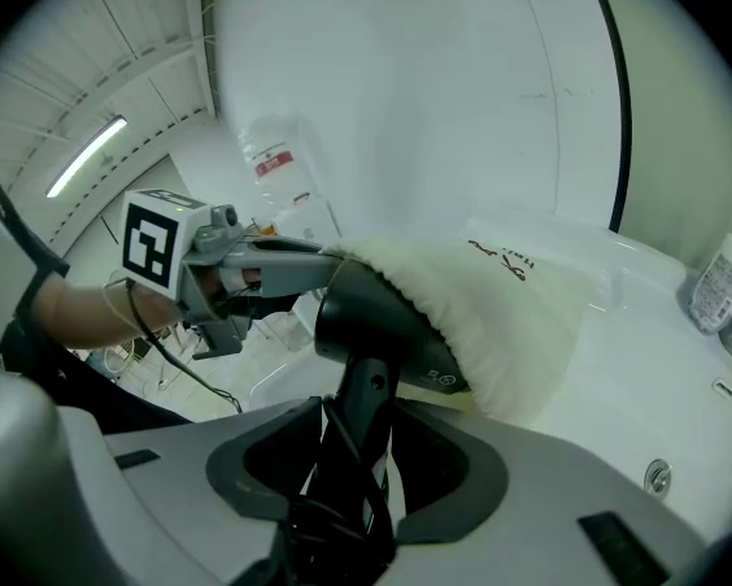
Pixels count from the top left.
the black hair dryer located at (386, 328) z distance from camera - 4.4in
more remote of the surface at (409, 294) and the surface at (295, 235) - The surface at (295, 235)
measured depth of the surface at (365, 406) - 3.9in
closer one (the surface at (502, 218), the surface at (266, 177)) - The surface at (502, 218)
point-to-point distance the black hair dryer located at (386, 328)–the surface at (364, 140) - 25.1in
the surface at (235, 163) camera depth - 100.2in
